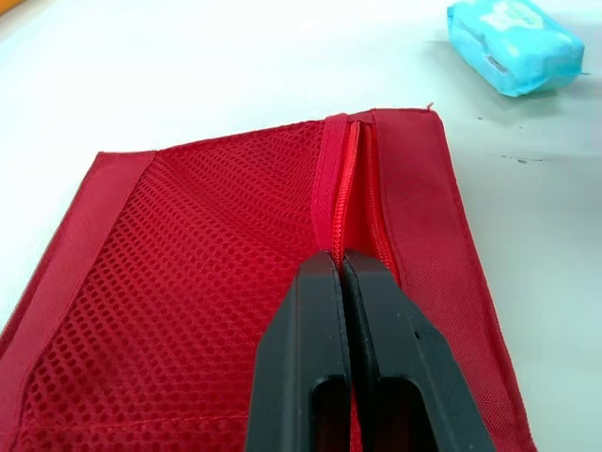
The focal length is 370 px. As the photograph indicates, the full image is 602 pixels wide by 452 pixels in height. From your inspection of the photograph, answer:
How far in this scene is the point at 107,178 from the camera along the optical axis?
0.620 feet

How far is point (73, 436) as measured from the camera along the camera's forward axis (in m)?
0.108

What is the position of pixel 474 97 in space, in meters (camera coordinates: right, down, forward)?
(0.100, -0.077, 0.214)

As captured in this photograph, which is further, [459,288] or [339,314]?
[459,288]

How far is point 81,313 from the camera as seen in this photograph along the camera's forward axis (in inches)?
5.32

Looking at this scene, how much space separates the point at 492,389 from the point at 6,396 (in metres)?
0.149

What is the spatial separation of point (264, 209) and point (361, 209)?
1.66 inches

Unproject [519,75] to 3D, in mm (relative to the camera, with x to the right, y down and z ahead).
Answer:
(118, -84, 199)

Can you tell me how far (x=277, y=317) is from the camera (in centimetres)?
7.0

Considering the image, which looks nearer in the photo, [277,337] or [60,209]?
[277,337]

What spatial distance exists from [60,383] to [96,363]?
12 millimetres

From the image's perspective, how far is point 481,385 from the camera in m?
0.099

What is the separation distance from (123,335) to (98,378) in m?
0.015

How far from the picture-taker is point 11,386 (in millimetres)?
121

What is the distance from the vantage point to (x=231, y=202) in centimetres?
15.8

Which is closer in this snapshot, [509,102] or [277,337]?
[277,337]

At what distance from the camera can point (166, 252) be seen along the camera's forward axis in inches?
5.73

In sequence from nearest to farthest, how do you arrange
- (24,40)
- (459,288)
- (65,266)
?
(459,288)
(65,266)
(24,40)

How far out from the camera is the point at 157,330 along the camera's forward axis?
0.124m

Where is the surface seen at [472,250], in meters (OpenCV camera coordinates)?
(0.058, 0.007, 0.126)

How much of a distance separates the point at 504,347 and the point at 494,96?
0.164 m

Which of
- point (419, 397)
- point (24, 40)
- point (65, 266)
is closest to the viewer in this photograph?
point (419, 397)

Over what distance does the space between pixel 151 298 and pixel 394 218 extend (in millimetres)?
92
